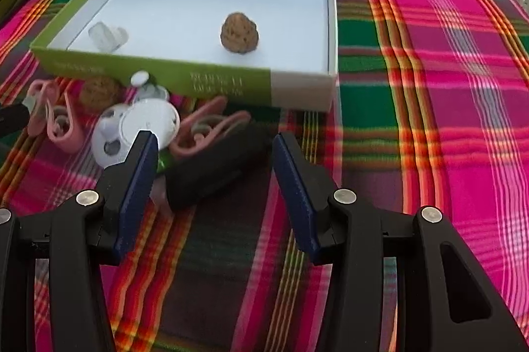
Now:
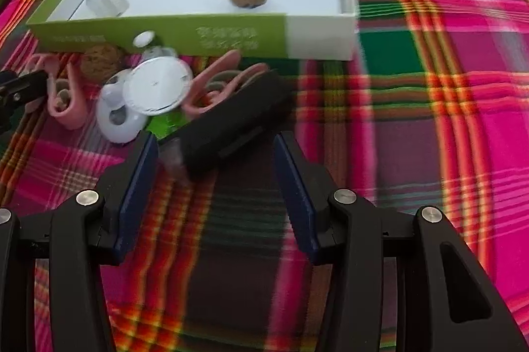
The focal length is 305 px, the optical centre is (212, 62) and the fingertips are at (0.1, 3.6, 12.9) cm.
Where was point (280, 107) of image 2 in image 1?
[257, 154]
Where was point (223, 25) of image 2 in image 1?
[212, 72]
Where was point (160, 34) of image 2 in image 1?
[154, 75]
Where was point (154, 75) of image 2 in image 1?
[146, 116]
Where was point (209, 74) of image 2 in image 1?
[196, 118]
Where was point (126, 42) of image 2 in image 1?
[123, 77]
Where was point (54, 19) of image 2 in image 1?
[54, 46]
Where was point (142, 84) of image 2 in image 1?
[135, 122]
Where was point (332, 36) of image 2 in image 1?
[313, 88]
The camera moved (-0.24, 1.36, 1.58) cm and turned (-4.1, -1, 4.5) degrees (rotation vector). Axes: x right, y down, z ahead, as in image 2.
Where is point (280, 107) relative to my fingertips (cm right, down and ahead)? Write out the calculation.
In image 1: (257, 154)
Lens distortion: too large to triangulate
Estimated depth ≈ 13.4 cm
Right of the camera = (x − centre x) × depth / focal length = (280 − 212) × 13.4 / 305 = 3.0 cm
Down from the camera = (y − centre y) × depth / focal length = (107 − 62) × 13.4 / 305 = 2.0 cm
Offset = (right, down, depth) − fingertips = (3.0, 2.0, 13.4) − (0.1, 3.6, 12.9) = (2.9, -1.6, 0.5) cm
Between the fingers? maybe
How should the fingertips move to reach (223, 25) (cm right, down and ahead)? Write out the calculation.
In image 1: (212, 72)
Lens distortion: small
Without the rotation = (212, 72) rotated by (4.1, 1, -4.5) degrees = (217, 50)
Shift in y = 50 − 25 = 25 px
Pixels from centre = 50 − 62 = -12 px
Depth = (focal length × move down − pixels from centre × move ahead) / shift = (305 × 1.36 − (-12) × 1.58) / 25 = (414.8 − (-18.96)) / 25 = 433.76 / 25 = 17.4 cm
Right of the camera = (x − centre x) × depth / focal length = (223 − 212) × 17.4 / 305 = 0.6 cm
Down from the camera = (y − centre y) × depth / focal length = (25 − 62) × 17.4 / 305 = -2.1 cm
Offset = (right, down, depth) − fingertips = (0.6, -2.1, 17.4) − (0.1, 3.6, 12.9) = (0.5, -5.7, 4.5) cm
Between the fingers? no
